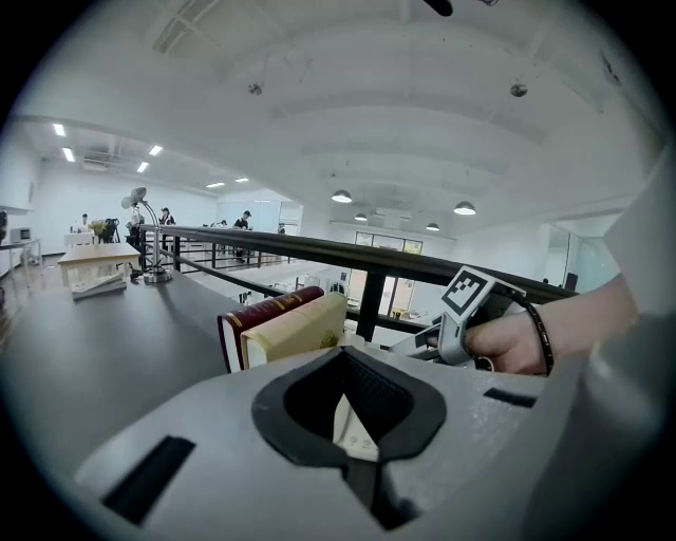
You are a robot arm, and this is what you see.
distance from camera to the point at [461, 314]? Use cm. Approximately 15.0 cm.
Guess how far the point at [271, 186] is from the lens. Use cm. Approximately 377.0 cm.
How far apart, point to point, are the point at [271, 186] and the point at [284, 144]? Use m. Approximately 1.129 m.
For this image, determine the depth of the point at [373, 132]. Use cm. Approximately 279.2 cm.
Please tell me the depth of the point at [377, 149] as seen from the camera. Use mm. Approximately 3266 mm.
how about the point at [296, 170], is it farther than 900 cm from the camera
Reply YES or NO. NO.
